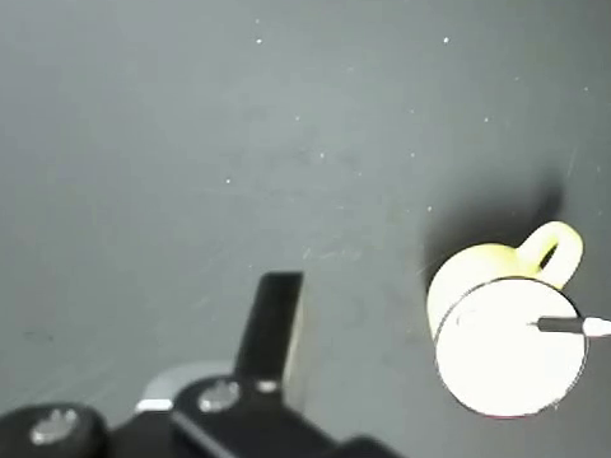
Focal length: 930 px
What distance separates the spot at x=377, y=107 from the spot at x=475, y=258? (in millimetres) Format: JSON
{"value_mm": 119}
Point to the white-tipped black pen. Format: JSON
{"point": [569, 326]}
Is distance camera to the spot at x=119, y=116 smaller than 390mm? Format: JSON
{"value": false}
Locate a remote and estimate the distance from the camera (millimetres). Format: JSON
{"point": null, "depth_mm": null}
